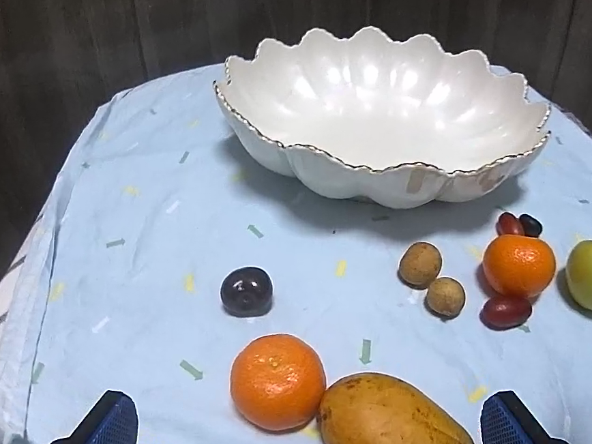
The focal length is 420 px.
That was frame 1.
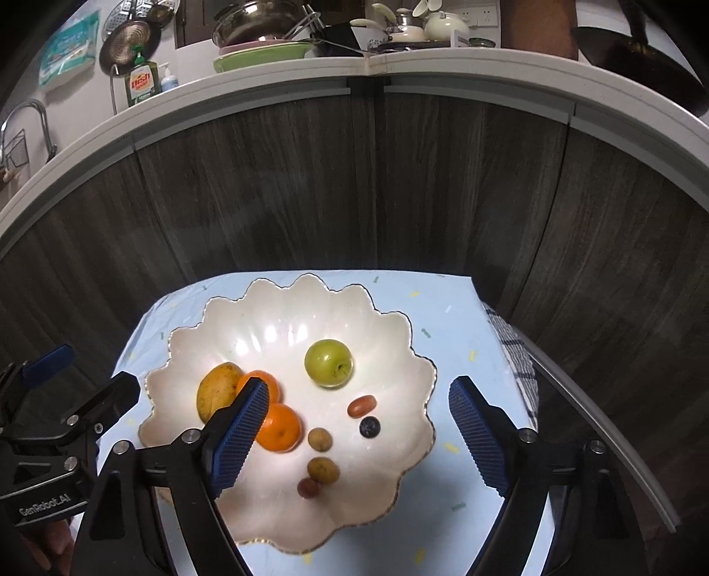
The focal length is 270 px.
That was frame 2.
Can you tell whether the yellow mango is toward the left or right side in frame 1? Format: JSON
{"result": "right"}
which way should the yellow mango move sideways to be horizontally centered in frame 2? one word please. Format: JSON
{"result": "right"}
